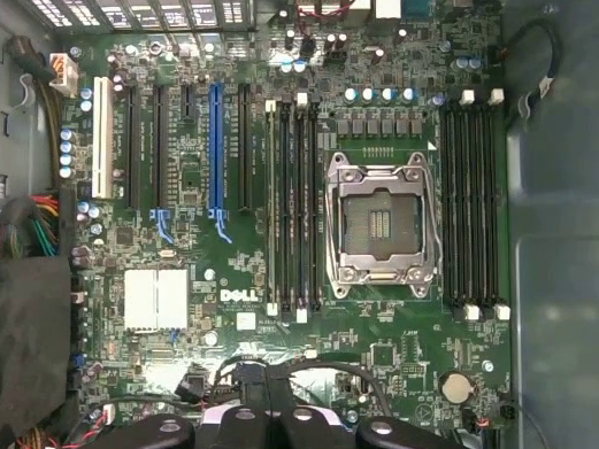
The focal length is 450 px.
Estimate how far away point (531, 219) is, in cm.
29.8
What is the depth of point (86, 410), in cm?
32.5
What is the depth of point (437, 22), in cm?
32.8
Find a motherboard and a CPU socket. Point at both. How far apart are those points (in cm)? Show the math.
Motherboard: at (292, 190), depth ≈ 32.4 cm
CPU socket: at (382, 240), depth ≈ 31.9 cm
Difference in the image plane ≈ 7.2 cm
Depth difference = 32.4 − 31.9 = 0.5 cm
Total distance = √(difference in the image plane² + depth difference²) = √(7.2² + 0.5²) = 7.2 cm
